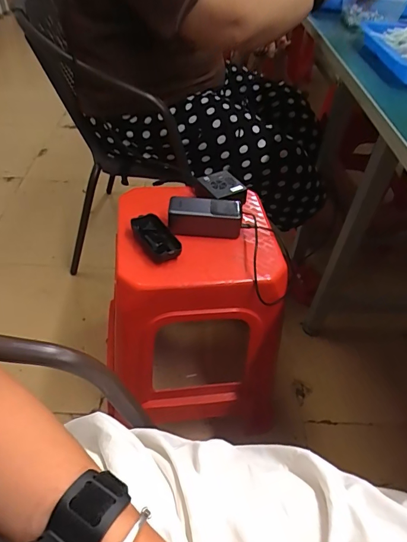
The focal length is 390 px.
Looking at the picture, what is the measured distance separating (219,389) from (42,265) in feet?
2.872

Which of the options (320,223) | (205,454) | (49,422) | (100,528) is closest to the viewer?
(100,528)

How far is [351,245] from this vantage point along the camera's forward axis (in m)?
0.983

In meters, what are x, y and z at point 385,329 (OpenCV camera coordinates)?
(0.573, 0.184, 1.241)

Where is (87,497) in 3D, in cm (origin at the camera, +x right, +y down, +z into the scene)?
(-7.1, 13.9, 24.2)

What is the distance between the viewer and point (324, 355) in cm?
115.2

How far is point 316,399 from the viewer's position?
1045 mm

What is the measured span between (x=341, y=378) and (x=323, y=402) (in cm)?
9.6

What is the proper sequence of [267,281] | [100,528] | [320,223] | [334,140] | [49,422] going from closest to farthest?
[100,528] → [49,422] → [267,281] → [334,140] → [320,223]

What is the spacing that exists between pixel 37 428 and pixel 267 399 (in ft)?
2.179

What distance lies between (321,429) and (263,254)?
1.747 ft

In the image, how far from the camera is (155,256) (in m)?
0.690

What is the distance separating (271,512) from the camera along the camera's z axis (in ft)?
1.078

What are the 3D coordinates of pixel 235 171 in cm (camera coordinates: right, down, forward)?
(8.4, -26.4, 104.7)

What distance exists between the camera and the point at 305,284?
1.288 m

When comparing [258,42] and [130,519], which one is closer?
[130,519]

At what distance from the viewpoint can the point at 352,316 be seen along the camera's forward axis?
4.026 feet

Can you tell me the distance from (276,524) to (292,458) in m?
0.085

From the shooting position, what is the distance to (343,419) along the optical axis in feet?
3.308

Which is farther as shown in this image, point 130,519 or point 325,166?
point 325,166

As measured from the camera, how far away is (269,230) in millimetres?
784

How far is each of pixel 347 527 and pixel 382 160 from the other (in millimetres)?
679

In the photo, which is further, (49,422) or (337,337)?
(337,337)
